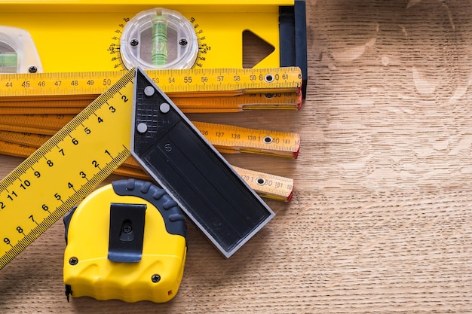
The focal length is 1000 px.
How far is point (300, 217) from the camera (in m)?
0.595
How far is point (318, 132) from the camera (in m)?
0.616
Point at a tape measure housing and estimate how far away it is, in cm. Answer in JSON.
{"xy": [119, 241], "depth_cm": 56.1}
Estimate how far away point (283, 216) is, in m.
0.595
